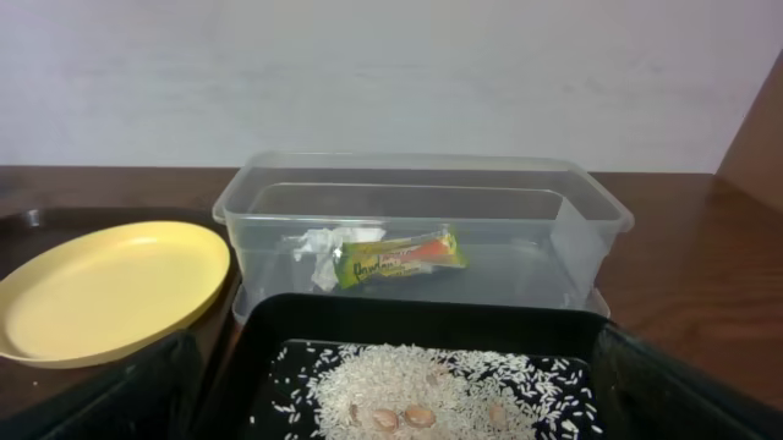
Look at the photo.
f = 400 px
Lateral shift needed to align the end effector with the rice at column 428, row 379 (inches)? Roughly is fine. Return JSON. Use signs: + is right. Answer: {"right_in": 1}
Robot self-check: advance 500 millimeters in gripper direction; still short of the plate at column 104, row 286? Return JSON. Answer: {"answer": false}
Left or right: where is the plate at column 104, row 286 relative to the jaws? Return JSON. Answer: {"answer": "left"}
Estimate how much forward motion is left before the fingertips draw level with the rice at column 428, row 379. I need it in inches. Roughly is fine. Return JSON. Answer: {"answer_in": 6}
